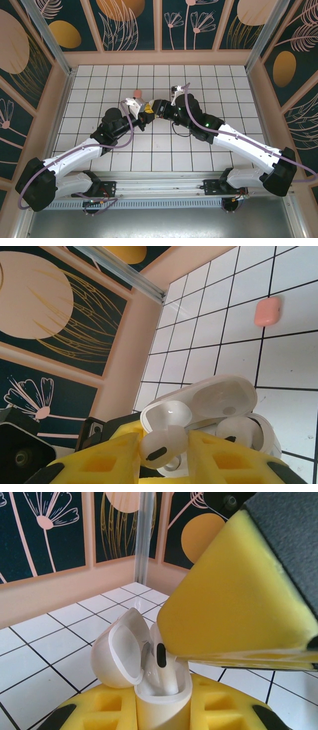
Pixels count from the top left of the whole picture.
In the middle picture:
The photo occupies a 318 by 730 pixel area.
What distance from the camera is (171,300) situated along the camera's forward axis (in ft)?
2.41

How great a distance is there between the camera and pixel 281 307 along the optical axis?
0.39 metres

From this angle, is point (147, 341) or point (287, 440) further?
point (147, 341)

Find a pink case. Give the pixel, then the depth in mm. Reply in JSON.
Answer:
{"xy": [267, 311], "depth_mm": 386}

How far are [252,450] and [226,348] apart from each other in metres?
0.41

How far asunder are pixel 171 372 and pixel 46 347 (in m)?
0.38

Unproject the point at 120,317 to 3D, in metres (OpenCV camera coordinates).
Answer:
(-0.142, -0.176, 0.757)

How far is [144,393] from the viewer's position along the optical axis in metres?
0.65

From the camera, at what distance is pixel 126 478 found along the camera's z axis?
6.1 centimetres

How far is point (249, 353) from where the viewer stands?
406mm

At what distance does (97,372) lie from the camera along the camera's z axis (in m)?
0.69

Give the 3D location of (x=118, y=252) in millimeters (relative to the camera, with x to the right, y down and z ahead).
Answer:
(-143, -394, 704)

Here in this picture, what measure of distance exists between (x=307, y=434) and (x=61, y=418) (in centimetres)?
61.3

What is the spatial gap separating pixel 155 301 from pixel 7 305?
51.1 centimetres

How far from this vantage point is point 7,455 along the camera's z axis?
95mm

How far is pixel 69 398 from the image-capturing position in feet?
2.07

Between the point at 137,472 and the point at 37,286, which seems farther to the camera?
the point at 37,286

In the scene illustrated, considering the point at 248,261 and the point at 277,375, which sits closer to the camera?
the point at 277,375
